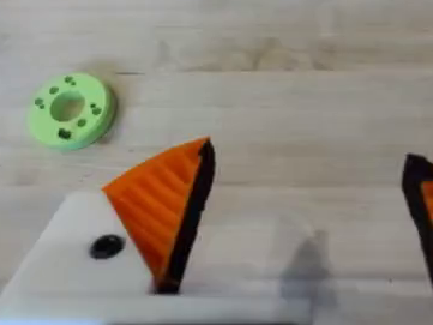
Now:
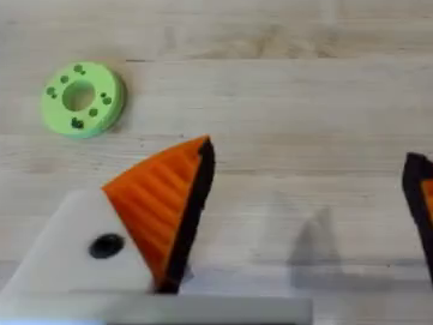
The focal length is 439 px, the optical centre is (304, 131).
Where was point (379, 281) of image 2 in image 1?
[382, 299]
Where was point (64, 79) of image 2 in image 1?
[53, 90]
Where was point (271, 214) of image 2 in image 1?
[266, 228]
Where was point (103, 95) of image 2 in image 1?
[93, 105]
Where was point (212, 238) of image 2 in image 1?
[202, 254]
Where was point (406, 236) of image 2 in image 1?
[407, 249]
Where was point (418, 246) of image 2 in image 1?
[422, 261]
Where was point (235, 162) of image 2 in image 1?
[228, 174]
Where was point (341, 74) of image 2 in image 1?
[339, 86]
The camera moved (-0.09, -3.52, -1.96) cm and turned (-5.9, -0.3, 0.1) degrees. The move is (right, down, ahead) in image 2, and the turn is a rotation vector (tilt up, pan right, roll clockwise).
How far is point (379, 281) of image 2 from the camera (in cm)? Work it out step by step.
Match in image 1: (382, 299)
Lens distortion: small
Without the rotation = (382, 299) rotated by (5.9, 0.3, -0.1) degrees = (382, 249)
Disparity in y = 249 - 281 = -32 px
Pixels from centre = 249 - 131 = 118 px
Depth = (focal length * move down - pixels from centre * move ahead) / disparity = (439 * (-3.52) - 118 * (-1.96)) / (-32) = (-1545.28 - (-231.28)) / (-32) = -1314 / (-32) = 41.1 cm
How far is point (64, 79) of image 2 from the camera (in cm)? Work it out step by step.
Match in image 1: (53, 90)
Lens distortion: small
Without the rotation = (53, 90) rotated by (5.9, 0.3, -0.1) degrees = (52, 44)
Disparity in y = 44 - 79 = -35 px
Pixels from centre = 44 - 131 = -87 px
Depth = (focal length * move down - pixels from centre * move ahead) / disparity = (439 * (-3.52) - (-87) * (-1.96)) / (-35) = (-1545.28 - 170.52) / (-35) = -1715.8 / (-35) = 49.0 cm
